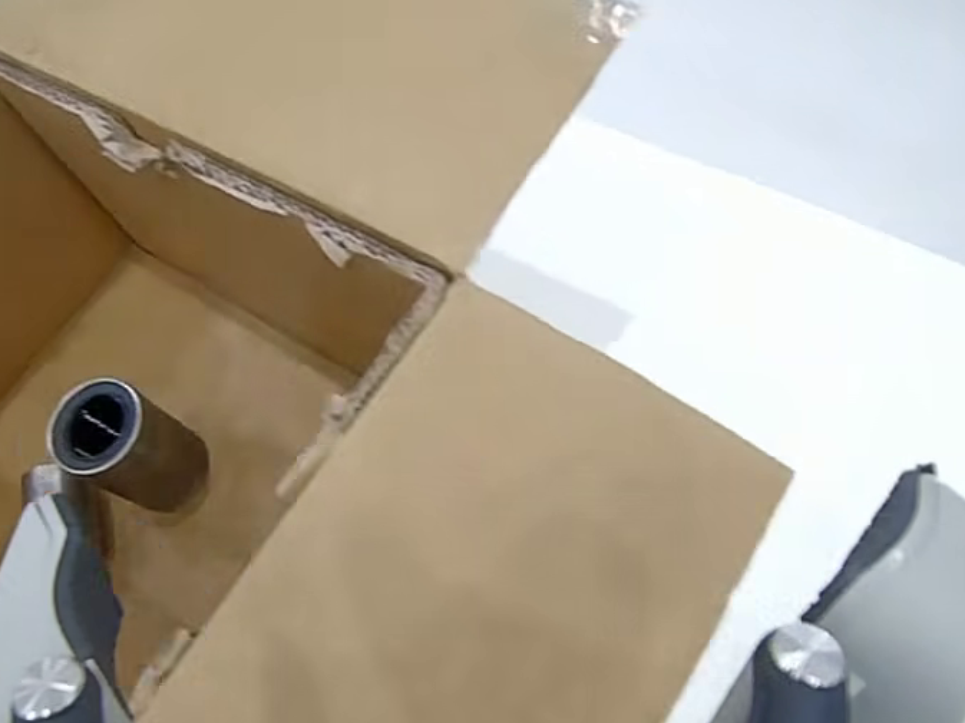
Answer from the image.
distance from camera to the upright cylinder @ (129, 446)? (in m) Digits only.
0.323
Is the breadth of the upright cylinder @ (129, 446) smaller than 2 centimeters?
no
